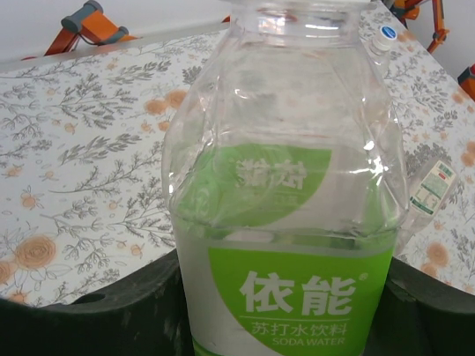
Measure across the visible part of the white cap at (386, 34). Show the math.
Real size ~ 3.5 cm
Edges: (378, 47), (391, 27)
Apparent size = sqrt((391 - 378)**2 + (47 - 27)**2) = 24 px
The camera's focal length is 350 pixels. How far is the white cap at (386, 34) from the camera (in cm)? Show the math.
Depth = focal length * real size / apparent size = 350 * 3.5 / 24 = 51.0 cm
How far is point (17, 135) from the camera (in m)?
0.450
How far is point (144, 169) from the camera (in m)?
0.480
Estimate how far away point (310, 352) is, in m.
0.089
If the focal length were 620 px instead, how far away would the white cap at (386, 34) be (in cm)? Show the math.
Depth = focal length * real size / apparent size = 620 * 3.5 / 24 = 90.4 cm
